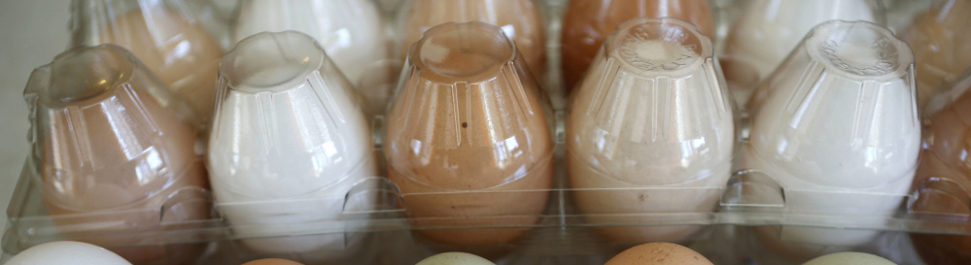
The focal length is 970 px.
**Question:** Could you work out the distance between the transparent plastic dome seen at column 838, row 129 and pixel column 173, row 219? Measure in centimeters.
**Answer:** 18.1 centimeters.

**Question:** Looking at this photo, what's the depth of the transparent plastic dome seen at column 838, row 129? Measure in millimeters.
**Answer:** 252 millimeters.

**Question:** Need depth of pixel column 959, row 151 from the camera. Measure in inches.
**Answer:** 10.3 inches.

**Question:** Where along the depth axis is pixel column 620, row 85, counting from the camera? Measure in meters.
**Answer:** 0.253 meters.

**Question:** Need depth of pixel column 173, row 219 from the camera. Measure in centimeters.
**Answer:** 26.8 centimeters.

